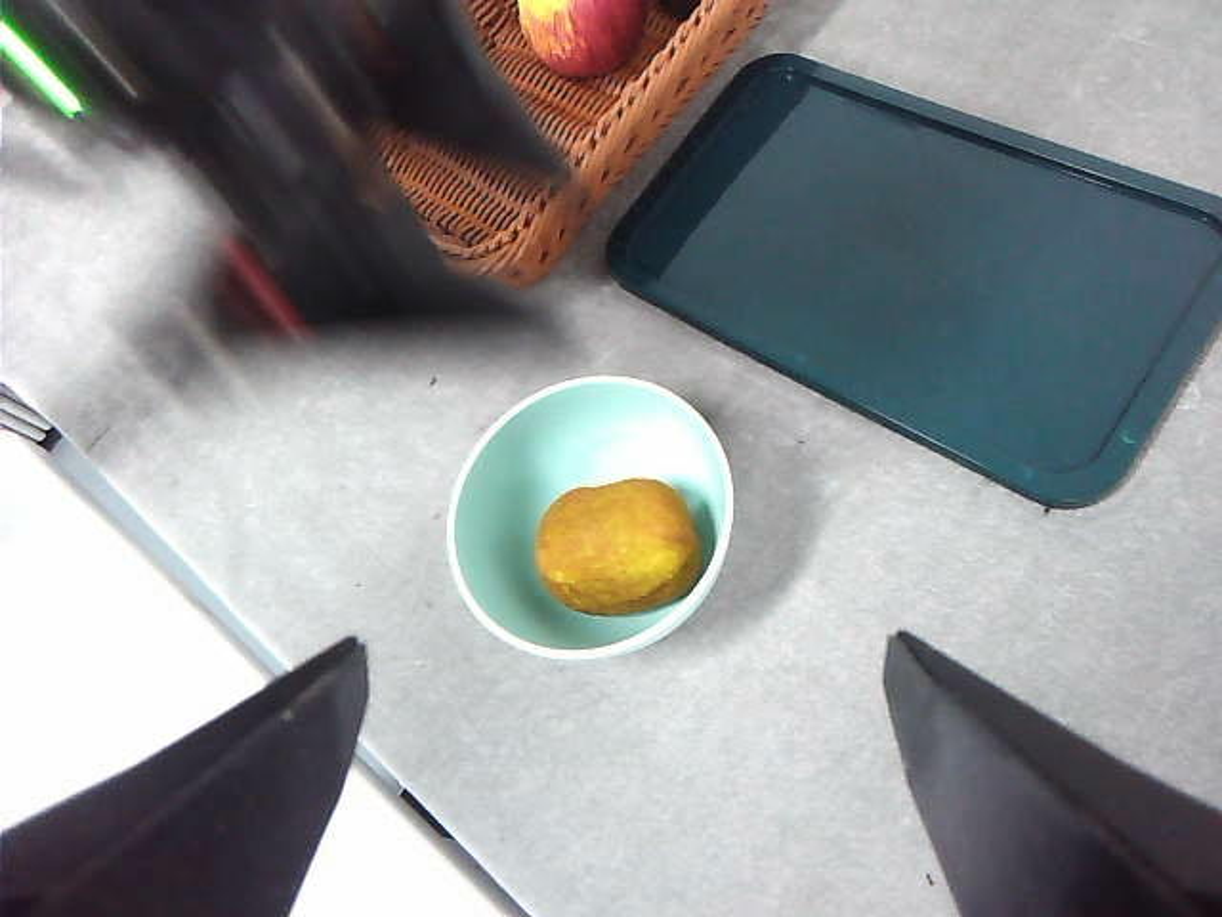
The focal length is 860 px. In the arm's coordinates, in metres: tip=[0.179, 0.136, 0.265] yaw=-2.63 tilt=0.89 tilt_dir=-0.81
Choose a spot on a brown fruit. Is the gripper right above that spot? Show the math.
Brown fruit: at (619, 549)
Going straight down, the gripper lands at: (809, 819)
Gap right in the picture ~ -0.062 m
Gap up in the picture ~ 0.097 m
Picture right, in the arm's axes = (cos(yaw), sin(yaw)) = (cos(-2.63), sin(-2.63)) = (-0.872, -0.490)
Picture up, in the arm's axes = (-sin(yaw), cos(yaw)) = (0.490, -0.872)
Move = gap right * picture right + gap up * picture up = -0.062 * (-0.872, -0.490) + 0.097 * (0.490, -0.872) = (0.102, -0.054) m
New position = tip + move = (0.179, 0.136) + (0.102, -0.054) = (0.281, 0.082) m
Distance to move = sqrt(0.102**2 + (-0.054)**2) = 0.115 m
Lined up (within 0.02 m)? 0.115 >= 0.02, so no
